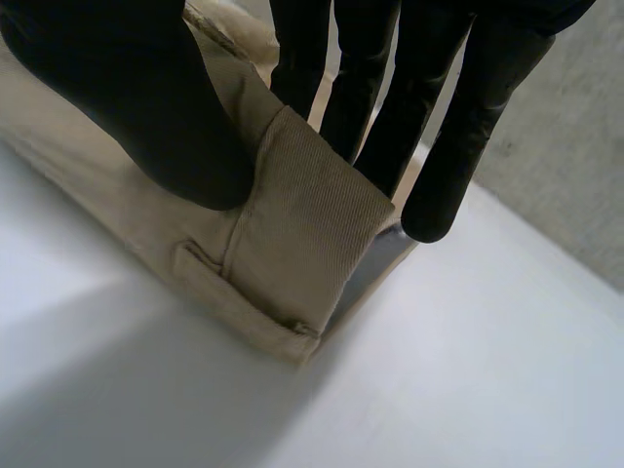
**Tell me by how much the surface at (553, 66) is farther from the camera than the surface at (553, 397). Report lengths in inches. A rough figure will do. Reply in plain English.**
12 inches behind.

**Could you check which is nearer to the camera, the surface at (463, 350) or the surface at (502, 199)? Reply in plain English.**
Looks like the surface at (463, 350).

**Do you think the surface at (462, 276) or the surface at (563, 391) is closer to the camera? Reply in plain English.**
the surface at (563, 391)

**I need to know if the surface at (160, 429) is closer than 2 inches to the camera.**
nope

